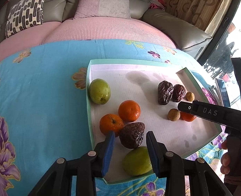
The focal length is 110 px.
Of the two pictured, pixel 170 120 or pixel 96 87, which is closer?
pixel 96 87

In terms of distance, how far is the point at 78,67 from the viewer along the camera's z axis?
244mm

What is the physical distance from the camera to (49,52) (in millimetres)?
264

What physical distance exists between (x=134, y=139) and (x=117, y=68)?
6.95 inches

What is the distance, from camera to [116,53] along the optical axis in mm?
302

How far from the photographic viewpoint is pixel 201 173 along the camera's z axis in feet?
0.143

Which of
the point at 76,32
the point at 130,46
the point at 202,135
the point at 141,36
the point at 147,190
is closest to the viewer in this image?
the point at 147,190

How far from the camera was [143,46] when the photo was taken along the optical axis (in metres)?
0.377

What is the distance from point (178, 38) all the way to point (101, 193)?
2.481 ft

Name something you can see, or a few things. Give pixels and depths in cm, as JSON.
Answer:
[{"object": "wrinkled brown date", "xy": [132, 135], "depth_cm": 12.7}]

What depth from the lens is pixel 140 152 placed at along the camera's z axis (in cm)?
12.1

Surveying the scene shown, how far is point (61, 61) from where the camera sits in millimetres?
247

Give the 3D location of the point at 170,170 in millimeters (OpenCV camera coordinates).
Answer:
(33, 49, 54)

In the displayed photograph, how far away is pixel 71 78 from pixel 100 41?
19.8cm

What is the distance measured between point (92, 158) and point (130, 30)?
0.551m

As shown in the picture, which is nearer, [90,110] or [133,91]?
[90,110]

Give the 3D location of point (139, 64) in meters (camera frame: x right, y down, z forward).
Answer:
(0.046, -0.084, 0.258)

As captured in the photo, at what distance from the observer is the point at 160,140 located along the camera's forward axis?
6.61 inches
